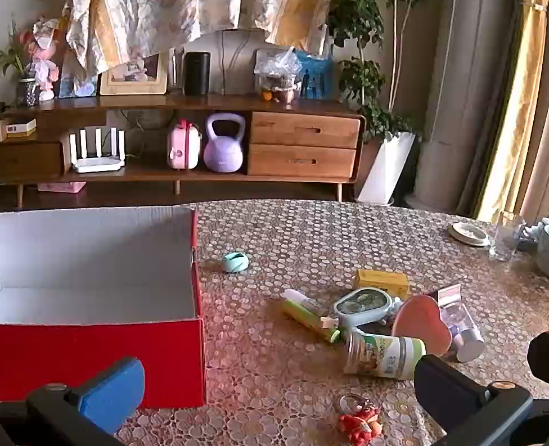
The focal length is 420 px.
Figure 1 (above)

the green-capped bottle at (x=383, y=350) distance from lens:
15 inches
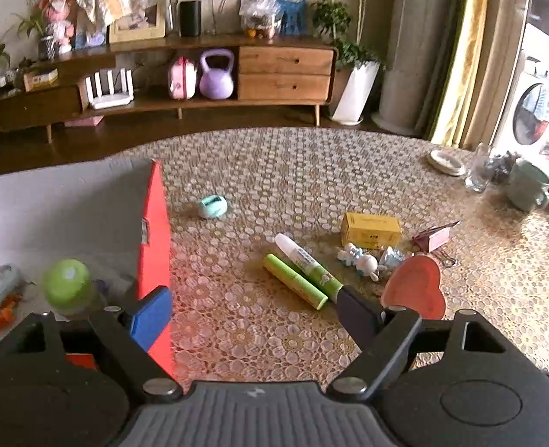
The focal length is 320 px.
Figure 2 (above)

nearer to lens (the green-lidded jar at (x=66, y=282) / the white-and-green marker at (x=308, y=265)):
the green-lidded jar
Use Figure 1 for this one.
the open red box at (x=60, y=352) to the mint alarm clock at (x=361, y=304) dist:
13 inches
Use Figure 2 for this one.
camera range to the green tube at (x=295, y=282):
13 inches
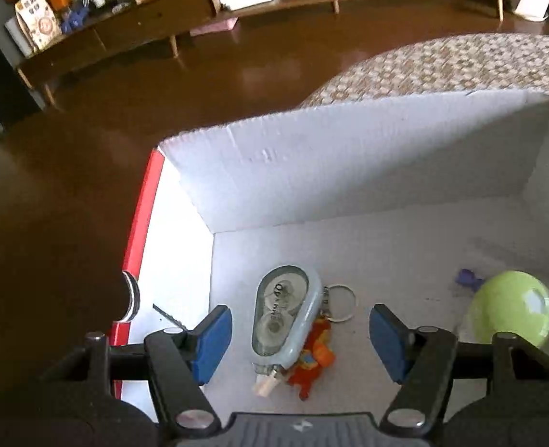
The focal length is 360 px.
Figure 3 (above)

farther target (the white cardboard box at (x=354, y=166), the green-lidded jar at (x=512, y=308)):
the white cardboard box
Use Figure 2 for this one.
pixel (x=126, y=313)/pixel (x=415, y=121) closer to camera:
pixel (x=126, y=313)
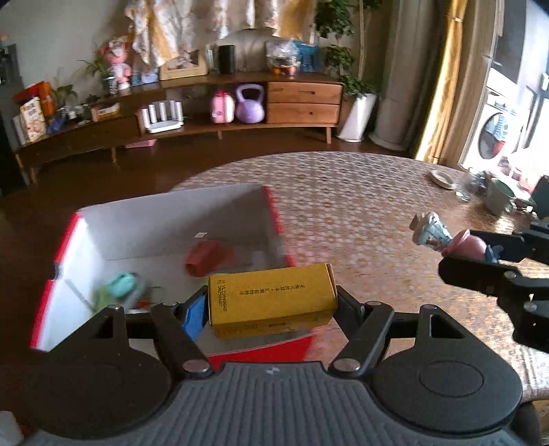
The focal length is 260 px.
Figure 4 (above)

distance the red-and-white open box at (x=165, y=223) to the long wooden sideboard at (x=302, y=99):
58 inches
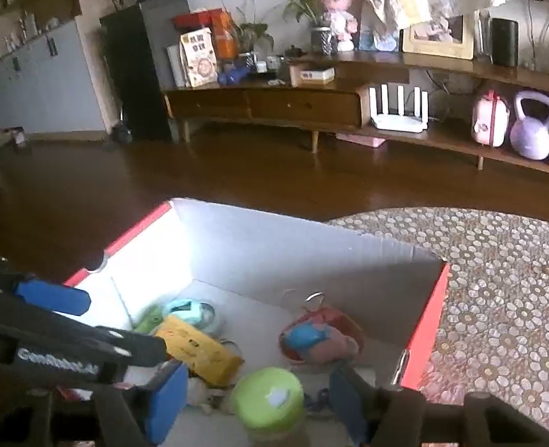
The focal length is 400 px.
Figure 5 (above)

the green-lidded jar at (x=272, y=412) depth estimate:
9 inches
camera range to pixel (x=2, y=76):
125 inches
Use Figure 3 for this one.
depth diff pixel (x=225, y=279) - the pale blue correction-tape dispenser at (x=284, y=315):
2 inches
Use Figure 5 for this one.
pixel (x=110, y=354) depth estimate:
6 inches
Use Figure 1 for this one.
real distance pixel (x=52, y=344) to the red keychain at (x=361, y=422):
11 inches
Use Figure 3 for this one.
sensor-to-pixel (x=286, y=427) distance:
2 inches
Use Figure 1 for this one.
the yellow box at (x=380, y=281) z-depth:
21 inches
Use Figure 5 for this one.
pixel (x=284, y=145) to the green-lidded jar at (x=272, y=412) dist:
76 inches
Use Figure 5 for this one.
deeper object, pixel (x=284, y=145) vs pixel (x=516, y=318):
pixel (x=284, y=145)
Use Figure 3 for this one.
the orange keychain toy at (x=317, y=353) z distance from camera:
9 inches
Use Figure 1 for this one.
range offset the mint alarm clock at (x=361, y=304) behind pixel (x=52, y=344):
7 inches
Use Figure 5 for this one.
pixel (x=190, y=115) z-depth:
86 inches
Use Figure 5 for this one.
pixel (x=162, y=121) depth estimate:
92 inches
